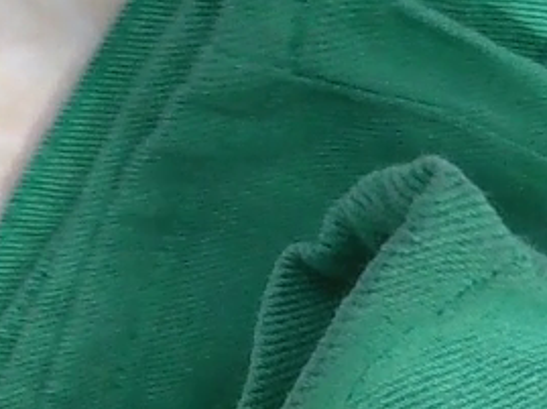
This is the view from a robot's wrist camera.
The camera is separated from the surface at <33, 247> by 15.7cm.
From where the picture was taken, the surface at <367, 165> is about 16.4cm away.
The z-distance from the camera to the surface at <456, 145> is 17.0cm.
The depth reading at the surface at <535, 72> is 17.1cm.
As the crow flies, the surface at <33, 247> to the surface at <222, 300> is 3.9cm.
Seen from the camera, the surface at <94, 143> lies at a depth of 15.7cm.
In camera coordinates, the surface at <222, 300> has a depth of 16.0cm.
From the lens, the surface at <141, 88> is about 15.5cm away.
